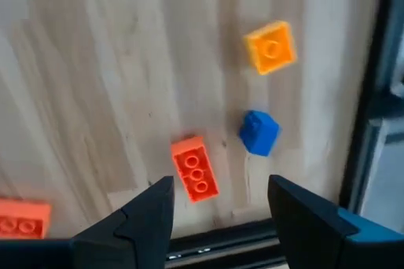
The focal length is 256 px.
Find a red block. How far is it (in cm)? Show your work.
Position in the image: (194, 168)
Endpoints: (185, 139), (203, 200)
Apparent size = √((203 - 185)² + (200 - 139)²) = 64 px
Physical size ≈ 6.8 cm
Distance from the camera = focal length × physical size / apparent size = 256 × 6.8 / 64 = 27.2 cm
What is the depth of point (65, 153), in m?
0.243
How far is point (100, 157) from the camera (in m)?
0.251
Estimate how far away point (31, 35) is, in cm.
19.3
